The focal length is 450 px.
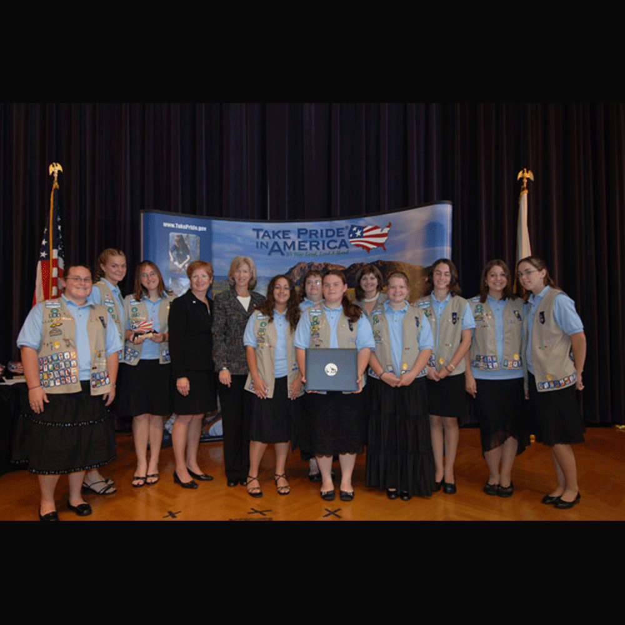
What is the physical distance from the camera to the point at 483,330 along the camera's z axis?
3201 millimetres

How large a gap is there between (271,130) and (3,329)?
447cm

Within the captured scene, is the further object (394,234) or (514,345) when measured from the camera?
(394,234)

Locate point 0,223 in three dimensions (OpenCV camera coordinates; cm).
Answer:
(-409, -117, 595)

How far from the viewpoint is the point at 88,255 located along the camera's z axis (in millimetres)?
6031

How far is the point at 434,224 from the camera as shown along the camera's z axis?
4477mm

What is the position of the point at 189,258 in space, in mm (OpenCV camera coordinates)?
(-1312, -575, 4812)

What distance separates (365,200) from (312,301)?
326cm

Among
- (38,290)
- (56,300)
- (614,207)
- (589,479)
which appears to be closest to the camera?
(56,300)

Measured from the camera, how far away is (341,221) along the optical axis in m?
5.05

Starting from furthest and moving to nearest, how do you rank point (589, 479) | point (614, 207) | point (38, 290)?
point (614, 207)
point (38, 290)
point (589, 479)

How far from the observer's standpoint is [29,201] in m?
5.98

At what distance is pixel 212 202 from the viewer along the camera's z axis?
20.6 ft

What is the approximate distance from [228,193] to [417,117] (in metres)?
2.80

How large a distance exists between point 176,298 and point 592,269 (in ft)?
17.2

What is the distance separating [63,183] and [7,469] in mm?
3818

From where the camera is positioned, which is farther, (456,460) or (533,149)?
(533,149)

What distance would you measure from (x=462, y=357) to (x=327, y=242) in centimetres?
239

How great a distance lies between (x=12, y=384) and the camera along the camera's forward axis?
390cm

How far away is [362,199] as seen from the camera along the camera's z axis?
6.23m

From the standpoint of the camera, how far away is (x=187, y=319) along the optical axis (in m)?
3.36

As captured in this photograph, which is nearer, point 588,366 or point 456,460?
point 456,460

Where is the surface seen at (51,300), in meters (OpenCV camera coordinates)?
(-1.63, -0.07, 2.82)
